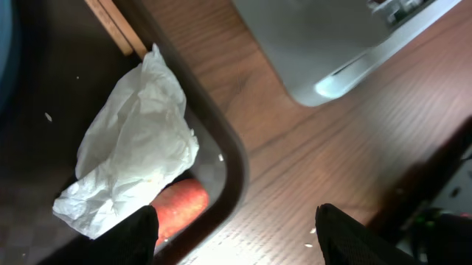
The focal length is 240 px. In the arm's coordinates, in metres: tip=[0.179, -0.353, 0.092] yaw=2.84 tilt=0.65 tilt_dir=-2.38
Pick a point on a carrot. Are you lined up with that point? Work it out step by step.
Carrot: pixel (179, 203)
Going straight down, the gripper lands at: (199, 192)
Gap right in the picture ≈ -0.014 m
Gap up in the picture ≈ -0.006 m
Picture right, in the arm's axes = (cos(yaw), sin(yaw)) = (cos(2.84), sin(2.84)) = (-0.955, 0.297)
Picture up, in the arm's axes = (-sin(yaw), cos(yaw)) = (-0.297, -0.955)
Move = gap right · picture right + gap up · picture up = -0.014 · (-0.955, 0.297) + (-0.006) · (-0.297, -0.955) = (0.015, 0.002) m
New position = tip + move = (0.179, -0.353) + (0.015, 0.002) = (0.194, -0.351) m
Distance to move = √(0.015² + 0.002²) = 0.015 m
Lined up (within 0.02 m)? 0.015 < 0.02, so yes
